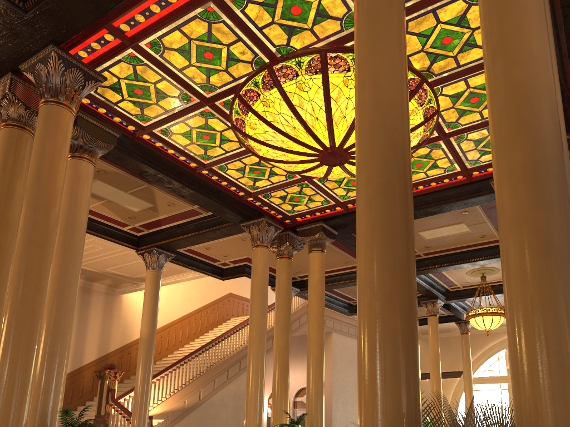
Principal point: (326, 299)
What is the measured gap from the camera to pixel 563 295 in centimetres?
222

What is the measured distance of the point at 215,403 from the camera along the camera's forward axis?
47.3ft

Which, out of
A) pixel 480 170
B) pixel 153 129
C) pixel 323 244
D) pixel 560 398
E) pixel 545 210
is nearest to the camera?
pixel 560 398

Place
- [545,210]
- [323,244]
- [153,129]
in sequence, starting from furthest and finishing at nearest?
1. [323,244]
2. [153,129]
3. [545,210]

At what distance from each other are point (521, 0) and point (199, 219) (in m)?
8.62

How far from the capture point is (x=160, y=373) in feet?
41.7

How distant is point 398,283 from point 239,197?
725cm

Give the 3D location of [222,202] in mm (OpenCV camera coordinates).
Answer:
(-1924, -1840, 9119)

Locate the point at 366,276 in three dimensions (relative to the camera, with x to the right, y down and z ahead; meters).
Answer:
(0.24, -0.13, 2.74)

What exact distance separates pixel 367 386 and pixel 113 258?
1239 cm

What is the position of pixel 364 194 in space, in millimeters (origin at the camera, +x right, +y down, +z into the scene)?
(239, -625, 2870)

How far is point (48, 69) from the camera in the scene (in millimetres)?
5300

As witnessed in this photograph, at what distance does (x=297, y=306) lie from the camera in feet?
61.8

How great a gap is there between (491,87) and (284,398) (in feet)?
25.9

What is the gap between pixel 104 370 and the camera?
11.3 metres

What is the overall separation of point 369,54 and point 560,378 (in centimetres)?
226

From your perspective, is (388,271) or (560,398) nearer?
(560,398)

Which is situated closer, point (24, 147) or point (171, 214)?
point (24, 147)

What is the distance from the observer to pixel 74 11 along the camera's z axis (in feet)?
15.7

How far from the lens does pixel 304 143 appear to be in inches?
262

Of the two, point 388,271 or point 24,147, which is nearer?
point 388,271

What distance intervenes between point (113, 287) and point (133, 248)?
5.42 meters

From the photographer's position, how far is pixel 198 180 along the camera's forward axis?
8583 mm
